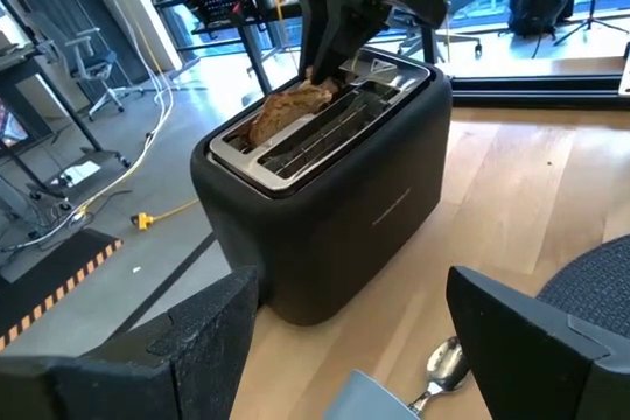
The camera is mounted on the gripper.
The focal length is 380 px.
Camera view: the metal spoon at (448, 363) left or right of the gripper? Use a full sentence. The metal spoon at (448, 363) is positioned to the gripper's right.
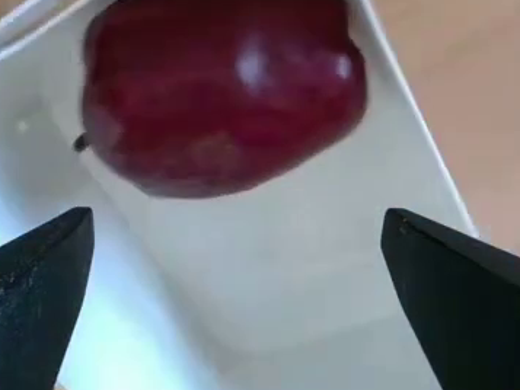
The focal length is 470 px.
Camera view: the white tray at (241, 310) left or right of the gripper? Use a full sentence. The white tray at (241, 310) is positioned to the gripper's right.
